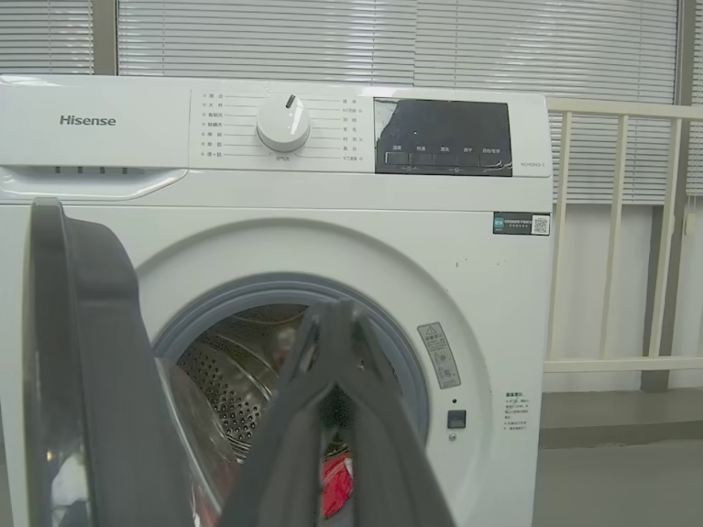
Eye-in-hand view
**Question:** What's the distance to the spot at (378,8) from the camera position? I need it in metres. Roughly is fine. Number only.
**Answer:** 1.4

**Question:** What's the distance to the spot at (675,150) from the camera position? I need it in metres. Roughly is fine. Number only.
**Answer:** 1.4

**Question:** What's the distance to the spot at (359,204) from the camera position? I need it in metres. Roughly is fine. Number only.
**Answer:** 0.5

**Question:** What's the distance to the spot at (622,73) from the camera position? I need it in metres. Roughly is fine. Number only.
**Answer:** 1.5

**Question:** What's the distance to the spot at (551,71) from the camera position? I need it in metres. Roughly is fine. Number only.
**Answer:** 1.5

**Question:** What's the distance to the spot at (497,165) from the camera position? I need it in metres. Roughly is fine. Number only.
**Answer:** 0.5

